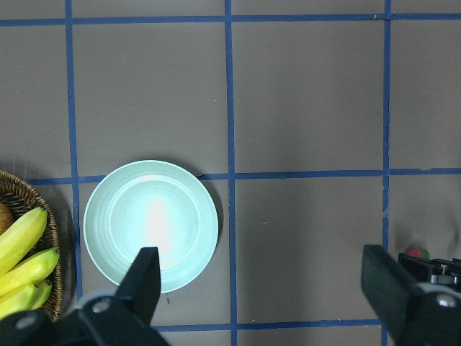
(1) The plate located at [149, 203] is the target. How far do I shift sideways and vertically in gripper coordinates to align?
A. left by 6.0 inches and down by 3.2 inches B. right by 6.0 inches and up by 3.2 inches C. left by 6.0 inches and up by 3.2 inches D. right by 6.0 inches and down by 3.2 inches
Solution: A.
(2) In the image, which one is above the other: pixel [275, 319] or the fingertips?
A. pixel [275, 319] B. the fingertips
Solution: B.
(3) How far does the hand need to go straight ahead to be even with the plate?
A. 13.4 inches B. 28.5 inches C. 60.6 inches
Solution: A.
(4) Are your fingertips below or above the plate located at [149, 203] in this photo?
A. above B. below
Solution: B.
